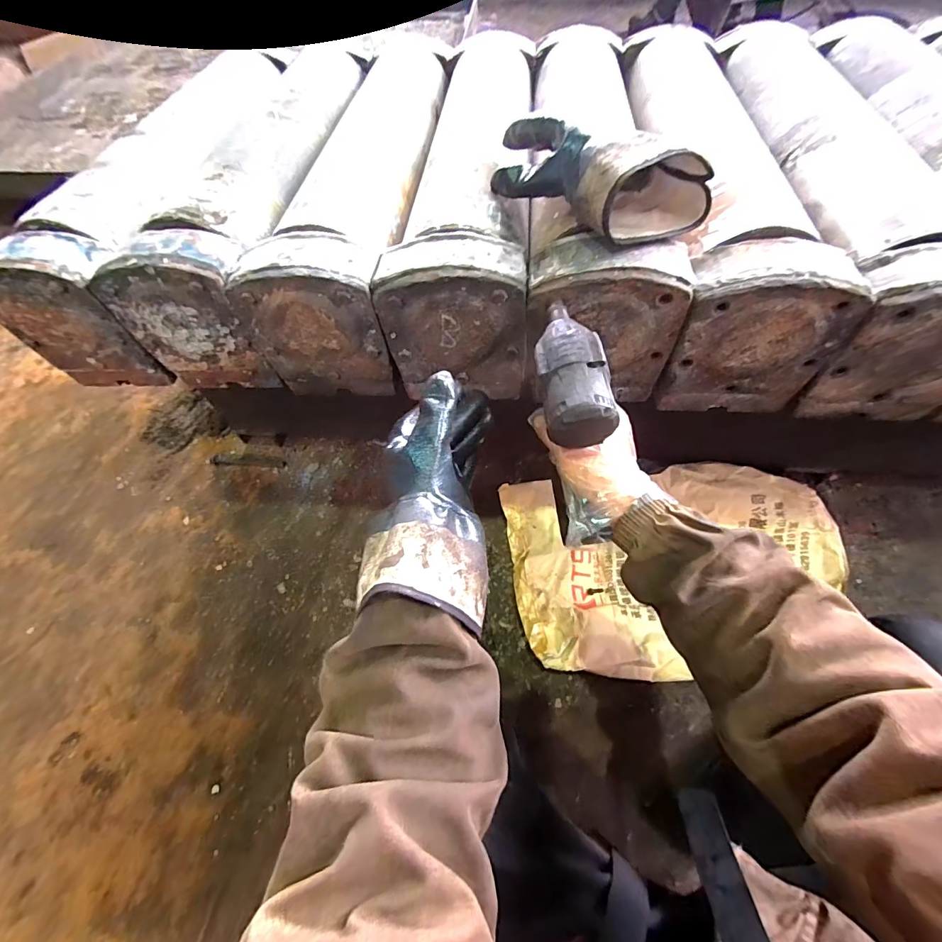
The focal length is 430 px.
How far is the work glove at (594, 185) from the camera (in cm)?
46.0
